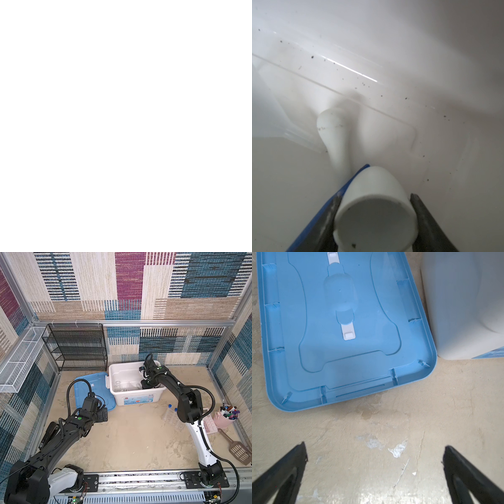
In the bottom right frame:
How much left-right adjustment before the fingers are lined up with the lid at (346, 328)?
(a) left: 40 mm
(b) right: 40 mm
(a) left: 40 mm
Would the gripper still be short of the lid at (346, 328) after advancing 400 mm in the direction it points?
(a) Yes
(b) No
(b) No
